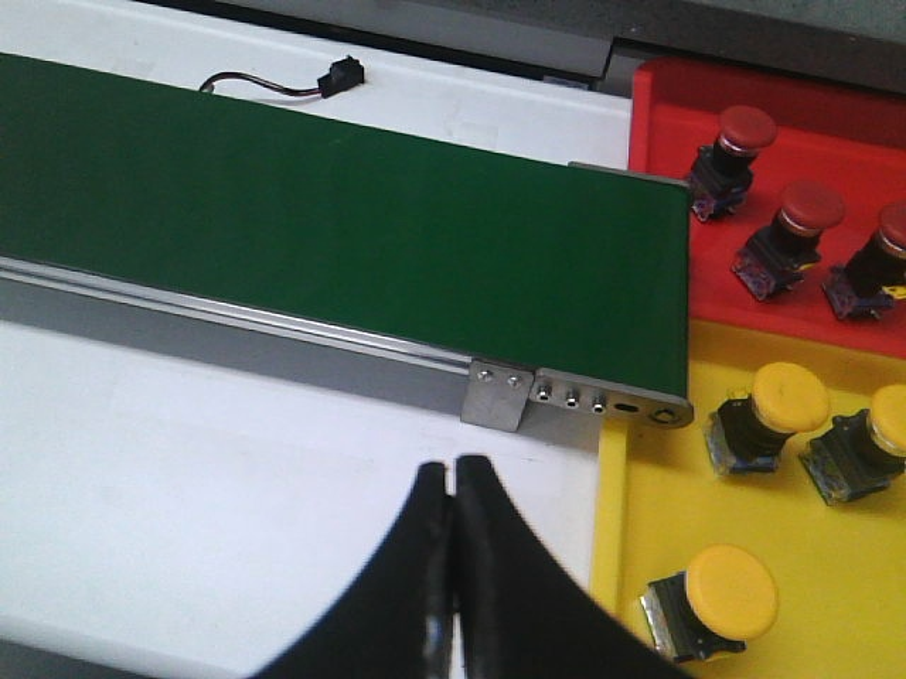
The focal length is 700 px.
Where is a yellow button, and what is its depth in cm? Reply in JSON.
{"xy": [731, 590], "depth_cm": 28.9}
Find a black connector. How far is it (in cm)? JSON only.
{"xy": [347, 74], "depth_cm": 55.7}
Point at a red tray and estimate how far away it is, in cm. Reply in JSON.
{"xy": [841, 137], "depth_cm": 56.6}
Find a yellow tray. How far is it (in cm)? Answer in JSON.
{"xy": [835, 559], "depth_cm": 37.6}
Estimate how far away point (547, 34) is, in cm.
56.0
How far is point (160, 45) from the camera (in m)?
0.575
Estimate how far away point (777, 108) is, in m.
0.559
